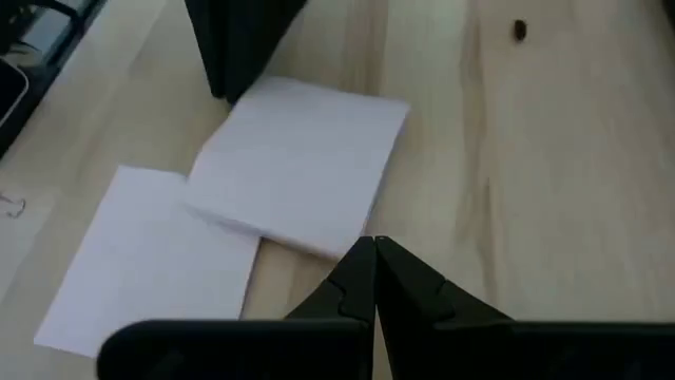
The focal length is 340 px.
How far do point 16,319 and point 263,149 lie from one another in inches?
4.48

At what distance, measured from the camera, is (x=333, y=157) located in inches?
5.71

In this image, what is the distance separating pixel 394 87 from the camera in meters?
0.159

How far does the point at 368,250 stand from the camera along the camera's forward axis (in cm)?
9.1

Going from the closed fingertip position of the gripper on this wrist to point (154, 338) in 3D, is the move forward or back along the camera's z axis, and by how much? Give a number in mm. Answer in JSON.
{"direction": "back", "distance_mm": 75}

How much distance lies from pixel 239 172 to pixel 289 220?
0.107 feet

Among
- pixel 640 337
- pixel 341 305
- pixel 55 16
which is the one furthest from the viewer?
pixel 55 16

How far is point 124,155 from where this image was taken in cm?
15.8

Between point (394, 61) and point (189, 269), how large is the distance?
13.1 centimetres

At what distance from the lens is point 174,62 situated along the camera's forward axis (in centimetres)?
18.2

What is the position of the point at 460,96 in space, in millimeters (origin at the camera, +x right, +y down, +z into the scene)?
(54, -42, 152)

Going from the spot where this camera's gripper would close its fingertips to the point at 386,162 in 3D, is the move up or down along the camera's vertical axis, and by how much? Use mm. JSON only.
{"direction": "up", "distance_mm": 30}

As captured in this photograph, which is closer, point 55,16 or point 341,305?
point 341,305

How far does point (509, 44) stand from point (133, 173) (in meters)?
0.186

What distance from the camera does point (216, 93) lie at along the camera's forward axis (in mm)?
163

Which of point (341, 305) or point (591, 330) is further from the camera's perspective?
point (341, 305)

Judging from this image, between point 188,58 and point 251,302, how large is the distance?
13.6cm

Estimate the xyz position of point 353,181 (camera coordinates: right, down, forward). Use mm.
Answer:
(6, -4, 139)

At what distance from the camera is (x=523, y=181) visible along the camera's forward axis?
0.431 feet

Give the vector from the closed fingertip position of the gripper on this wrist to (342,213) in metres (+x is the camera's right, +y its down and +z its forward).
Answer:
(-0.009, -0.009, 0.024)

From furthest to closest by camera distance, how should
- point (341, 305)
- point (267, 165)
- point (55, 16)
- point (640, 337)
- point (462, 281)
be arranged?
point (55, 16) > point (267, 165) > point (462, 281) > point (341, 305) > point (640, 337)

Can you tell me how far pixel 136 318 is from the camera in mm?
124

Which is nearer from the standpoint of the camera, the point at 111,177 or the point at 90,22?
the point at 111,177

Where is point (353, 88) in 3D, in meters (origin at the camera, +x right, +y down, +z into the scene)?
(0.007, -0.048, 0.161)

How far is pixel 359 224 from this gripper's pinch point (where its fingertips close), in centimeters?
2.2

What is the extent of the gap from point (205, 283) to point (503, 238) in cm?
11.1

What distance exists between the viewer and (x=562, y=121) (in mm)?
141
